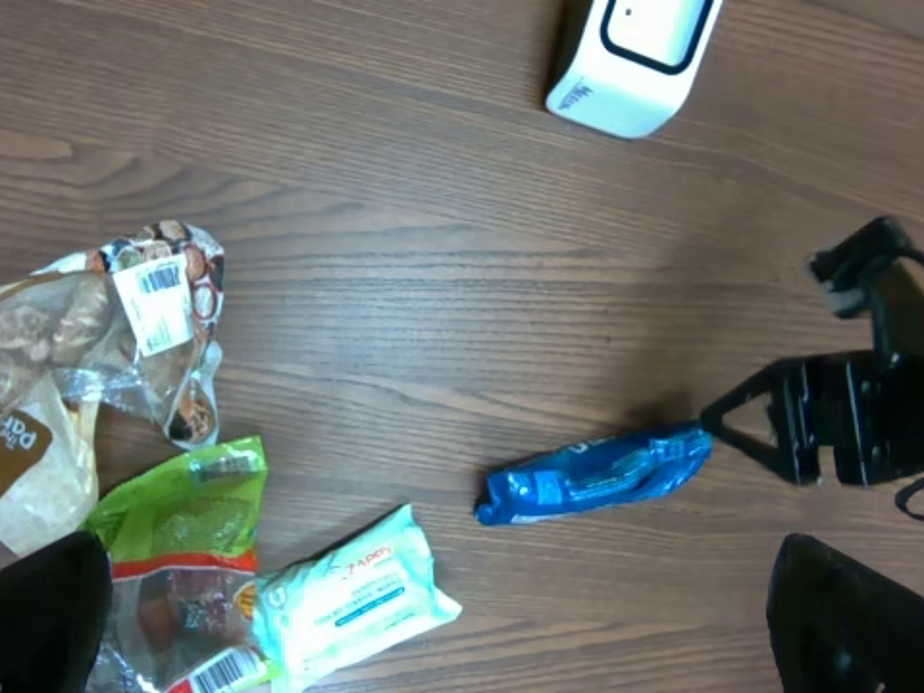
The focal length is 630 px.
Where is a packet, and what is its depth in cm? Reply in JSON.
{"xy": [357, 599], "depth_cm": 40.3}
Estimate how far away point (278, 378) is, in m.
0.42
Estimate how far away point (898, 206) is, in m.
0.56
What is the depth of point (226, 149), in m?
0.41
